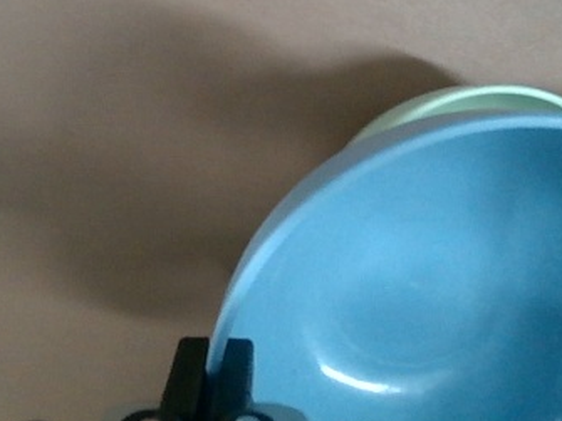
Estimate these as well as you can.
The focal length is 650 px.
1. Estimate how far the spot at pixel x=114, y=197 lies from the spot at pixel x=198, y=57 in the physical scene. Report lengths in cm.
7.0 cm.
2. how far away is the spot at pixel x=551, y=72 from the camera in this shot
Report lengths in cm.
30.0 cm.
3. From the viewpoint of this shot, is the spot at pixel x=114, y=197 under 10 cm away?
No.
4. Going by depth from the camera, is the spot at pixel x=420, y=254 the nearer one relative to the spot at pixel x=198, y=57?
Yes.
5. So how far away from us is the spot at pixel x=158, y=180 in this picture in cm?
28.0 cm.
